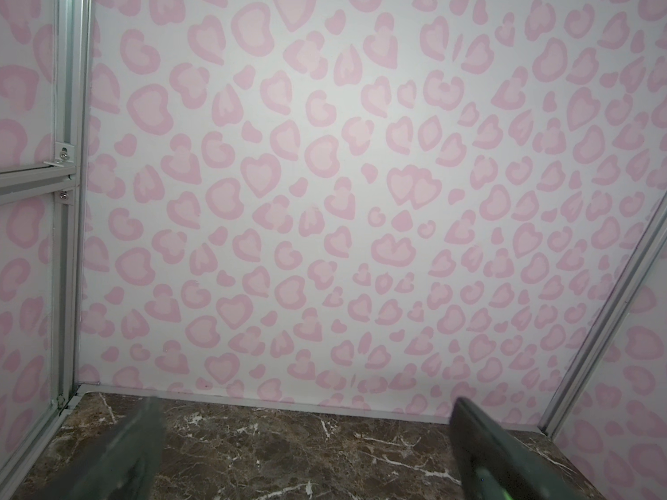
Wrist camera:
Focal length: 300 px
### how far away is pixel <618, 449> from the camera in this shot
The depth is 784 millimetres.

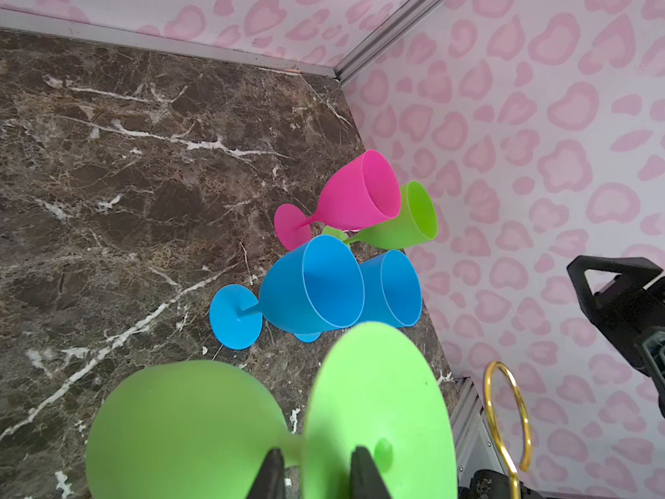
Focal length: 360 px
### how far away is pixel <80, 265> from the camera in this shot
The depth is 324 millimetres.

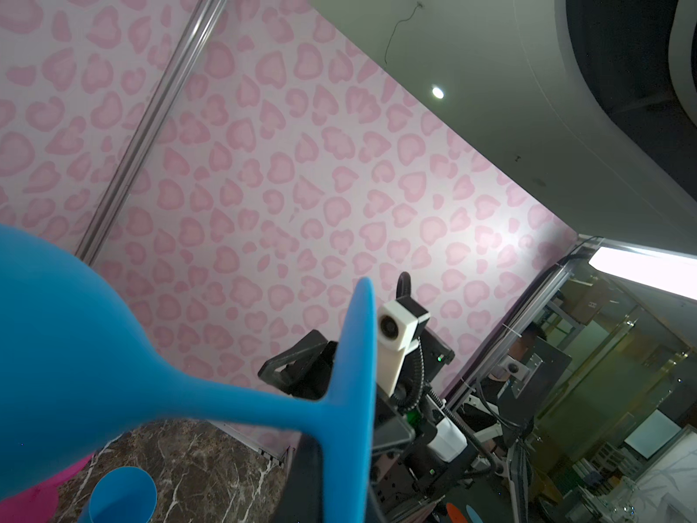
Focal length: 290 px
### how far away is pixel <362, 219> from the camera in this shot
The depth is 767 millimetres.

